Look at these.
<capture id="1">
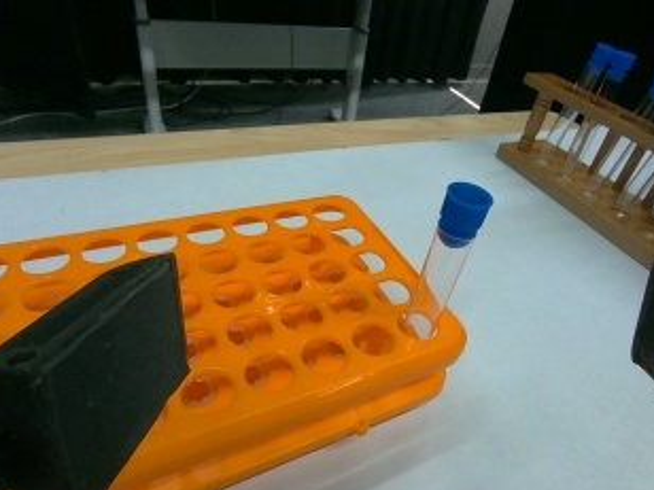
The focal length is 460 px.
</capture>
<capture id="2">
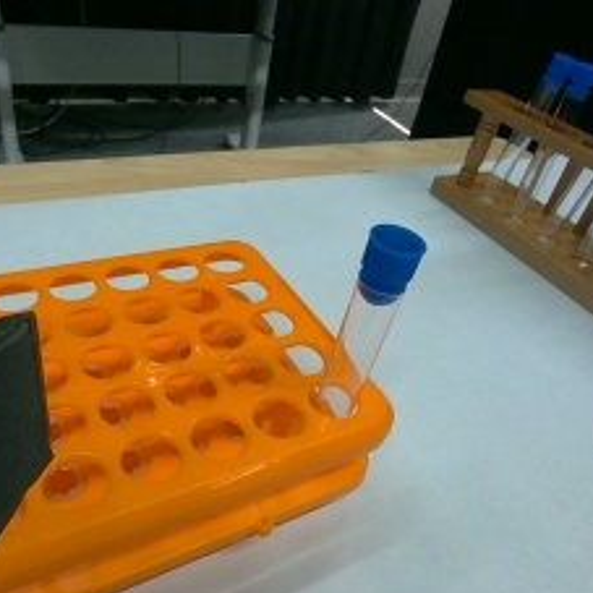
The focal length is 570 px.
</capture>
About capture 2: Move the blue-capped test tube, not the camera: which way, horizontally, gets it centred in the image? left
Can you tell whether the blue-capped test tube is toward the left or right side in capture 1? right
